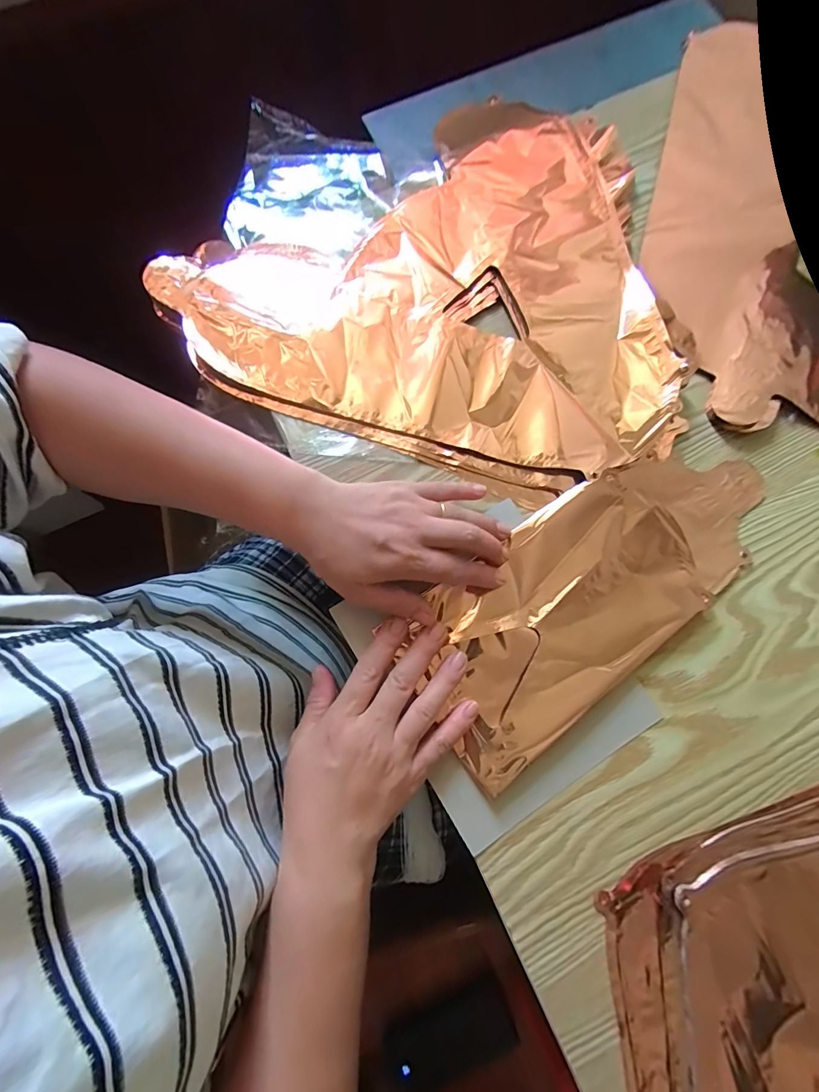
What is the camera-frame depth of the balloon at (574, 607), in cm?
31.2
